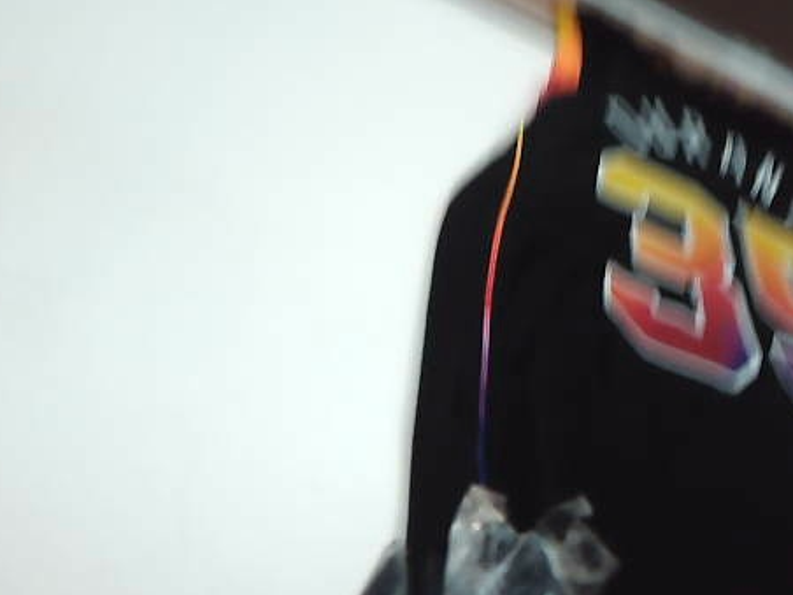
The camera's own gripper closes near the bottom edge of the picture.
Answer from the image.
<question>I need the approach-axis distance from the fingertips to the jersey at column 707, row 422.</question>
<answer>23.5 centimetres</answer>
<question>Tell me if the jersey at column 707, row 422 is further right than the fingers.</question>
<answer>yes</answer>
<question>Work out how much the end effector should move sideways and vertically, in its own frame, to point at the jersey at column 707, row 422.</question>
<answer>right 11.0 centimetres; down 17.2 centimetres</answer>
